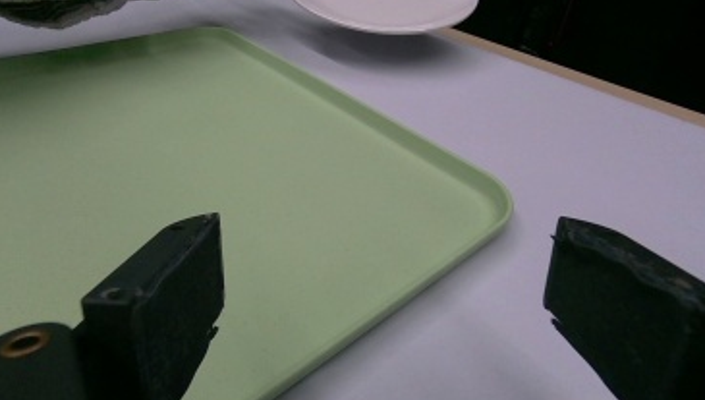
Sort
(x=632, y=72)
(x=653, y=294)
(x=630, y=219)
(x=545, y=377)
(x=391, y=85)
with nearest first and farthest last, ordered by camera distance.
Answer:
(x=653, y=294) < (x=545, y=377) < (x=630, y=219) < (x=391, y=85) < (x=632, y=72)

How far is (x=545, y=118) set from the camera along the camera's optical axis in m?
0.359

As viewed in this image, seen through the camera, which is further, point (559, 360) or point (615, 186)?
point (615, 186)

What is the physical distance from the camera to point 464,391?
0.556 ft

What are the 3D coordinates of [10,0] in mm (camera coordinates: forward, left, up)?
(328, 273, 159)

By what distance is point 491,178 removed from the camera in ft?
0.840

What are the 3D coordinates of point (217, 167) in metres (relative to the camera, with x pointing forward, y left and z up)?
(0.271, 0.088, 0.021)

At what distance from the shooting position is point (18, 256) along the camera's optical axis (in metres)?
0.206

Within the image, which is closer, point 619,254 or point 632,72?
point 619,254

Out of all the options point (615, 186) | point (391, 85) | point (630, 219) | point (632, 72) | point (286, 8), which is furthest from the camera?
point (632, 72)

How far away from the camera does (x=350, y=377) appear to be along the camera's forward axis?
171 mm

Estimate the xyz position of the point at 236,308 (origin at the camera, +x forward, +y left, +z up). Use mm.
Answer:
(190, 53, -49)

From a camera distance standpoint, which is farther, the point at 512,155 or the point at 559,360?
the point at 512,155

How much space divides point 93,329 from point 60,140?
0.283 meters

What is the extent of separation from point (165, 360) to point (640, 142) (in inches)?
14.98

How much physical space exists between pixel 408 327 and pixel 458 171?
4.65 inches

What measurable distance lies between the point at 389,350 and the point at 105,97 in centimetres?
30.2

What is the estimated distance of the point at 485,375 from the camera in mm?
175

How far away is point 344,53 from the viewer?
44.5cm

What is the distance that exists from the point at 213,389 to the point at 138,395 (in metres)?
0.106

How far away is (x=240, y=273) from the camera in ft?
0.672

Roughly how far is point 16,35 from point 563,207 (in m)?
0.558

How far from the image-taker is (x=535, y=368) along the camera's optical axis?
0.587 feet
